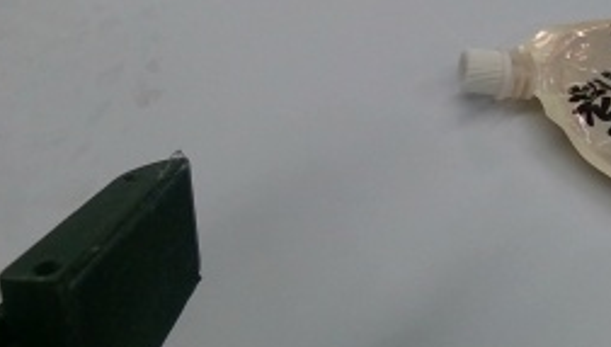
**Question:** what depth is the point at (539, 20) at
Tell me briefly.
**Answer:** Looks like 23.1 cm.

**Question:** What is the distance between the camera and the point at (326, 219)? Tell me briefly.
**Answer:** About 18.7 cm.

**Question:** Along the viewing direction, how far away is the point at (444, 64)? Answer in a sentence.
**Answer:** The depth is 22.4 cm.

**Question:** I'd like the distance from the camera to the point at (69, 105). Tell me briefly.
**Answer:** 25.1 cm.

**Question:** i need the depth for the point at (221, 115)
Tell me briefly.
**Answer:** 22.9 cm.

**Question:** Is the point at (534, 32) less than 36 cm from the camera? Return a boolean.
**Answer:** True

**Question:** Compute the depth of the point at (464, 81) in camera coordinates. Answer in a sentence.
**Answer:** I'd estimate 19.7 cm.

